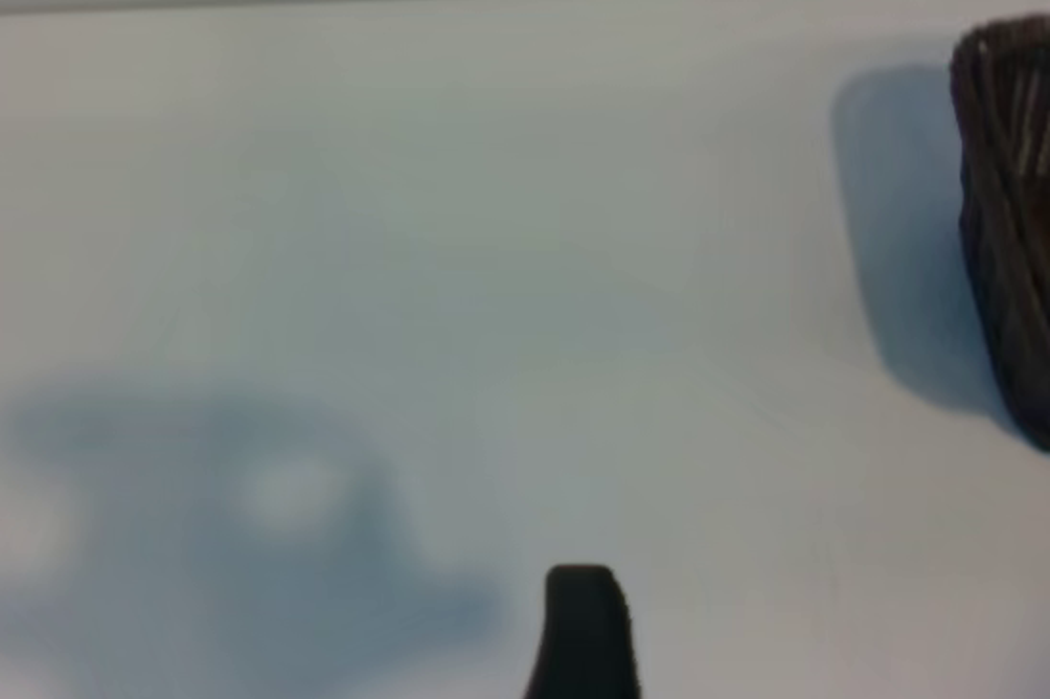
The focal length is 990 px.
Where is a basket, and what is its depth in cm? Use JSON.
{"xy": [1012, 230], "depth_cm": 44.6}
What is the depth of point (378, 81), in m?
0.579
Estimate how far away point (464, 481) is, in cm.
44.6
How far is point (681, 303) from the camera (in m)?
0.496
